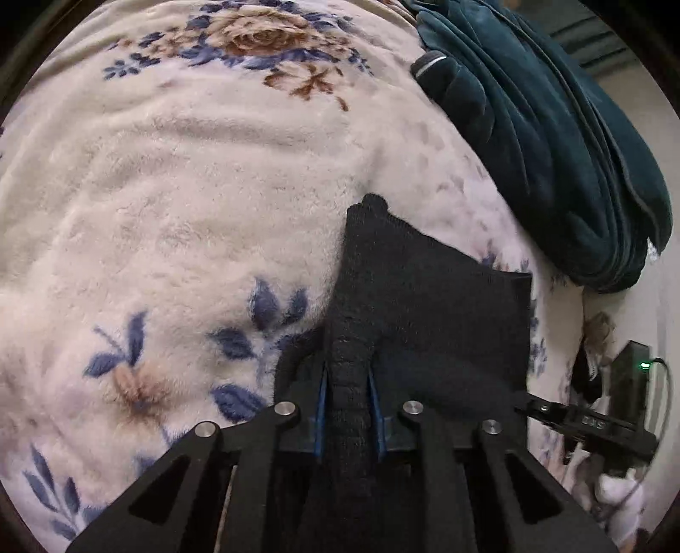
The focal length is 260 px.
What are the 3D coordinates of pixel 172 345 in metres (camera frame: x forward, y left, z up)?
(0.087, 0.068, -0.023)

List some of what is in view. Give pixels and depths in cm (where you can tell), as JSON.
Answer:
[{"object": "small black knit garment", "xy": [425, 297], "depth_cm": 15.5}, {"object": "cream floral blanket", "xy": [191, 191], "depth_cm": 9.3}, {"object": "dark teal plush blanket", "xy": [552, 128]}, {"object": "green light", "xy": [645, 366]}]

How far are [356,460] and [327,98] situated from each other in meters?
0.197

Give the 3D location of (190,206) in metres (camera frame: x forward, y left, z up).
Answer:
(0.091, 0.063, 0.034)

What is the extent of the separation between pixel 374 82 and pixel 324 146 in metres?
0.097

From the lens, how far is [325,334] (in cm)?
11.7

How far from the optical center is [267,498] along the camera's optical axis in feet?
0.144

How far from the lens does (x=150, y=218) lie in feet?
0.275

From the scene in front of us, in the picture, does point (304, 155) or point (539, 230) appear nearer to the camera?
point (304, 155)

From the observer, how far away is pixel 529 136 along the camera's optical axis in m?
0.196

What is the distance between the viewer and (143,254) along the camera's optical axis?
8.3 centimetres

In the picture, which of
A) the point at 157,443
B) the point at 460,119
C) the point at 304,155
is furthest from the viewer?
the point at 460,119

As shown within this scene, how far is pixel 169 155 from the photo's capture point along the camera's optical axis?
88mm

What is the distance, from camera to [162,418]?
3.22 inches

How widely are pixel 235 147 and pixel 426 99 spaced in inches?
7.87

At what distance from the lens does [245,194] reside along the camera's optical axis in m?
0.103

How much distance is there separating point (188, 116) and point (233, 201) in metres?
0.055
